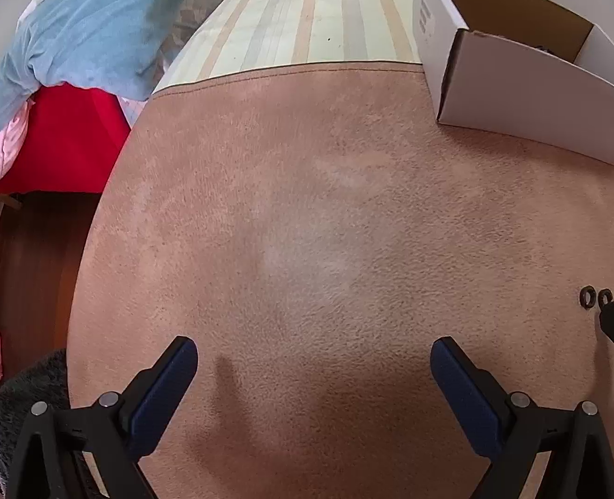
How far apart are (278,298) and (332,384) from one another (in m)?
0.048

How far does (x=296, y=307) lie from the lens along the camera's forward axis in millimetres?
133

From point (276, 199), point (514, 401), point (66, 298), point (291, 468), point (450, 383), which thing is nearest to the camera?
point (514, 401)

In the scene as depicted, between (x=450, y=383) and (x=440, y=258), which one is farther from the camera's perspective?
(x=440, y=258)

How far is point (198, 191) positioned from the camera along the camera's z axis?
0.162 metres

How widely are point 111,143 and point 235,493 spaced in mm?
466

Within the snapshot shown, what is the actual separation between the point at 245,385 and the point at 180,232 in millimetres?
93

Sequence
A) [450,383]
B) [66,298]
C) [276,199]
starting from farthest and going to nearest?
[66,298] > [276,199] > [450,383]

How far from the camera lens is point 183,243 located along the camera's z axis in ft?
0.502

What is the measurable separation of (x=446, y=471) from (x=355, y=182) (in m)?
0.158

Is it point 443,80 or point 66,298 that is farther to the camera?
point 66,298

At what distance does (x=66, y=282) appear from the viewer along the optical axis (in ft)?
2.345

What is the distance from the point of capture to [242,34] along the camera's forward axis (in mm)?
211

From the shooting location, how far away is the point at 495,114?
0.126 meters

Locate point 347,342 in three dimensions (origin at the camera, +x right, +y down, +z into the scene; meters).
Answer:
(0.018, 0.042, 0.125)

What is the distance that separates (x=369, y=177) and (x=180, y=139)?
133 mm

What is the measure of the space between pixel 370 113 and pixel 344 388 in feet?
0.502

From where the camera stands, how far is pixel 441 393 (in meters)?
0.110

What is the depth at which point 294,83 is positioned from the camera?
6.94 inches

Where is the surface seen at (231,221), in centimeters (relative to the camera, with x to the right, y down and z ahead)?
(-4.1, -1.5, 15.2)

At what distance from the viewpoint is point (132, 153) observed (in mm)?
186

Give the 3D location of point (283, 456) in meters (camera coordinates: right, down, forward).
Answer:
(-0.012, 0.100, 0.112)

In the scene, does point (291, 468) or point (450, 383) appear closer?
point (450, 383)
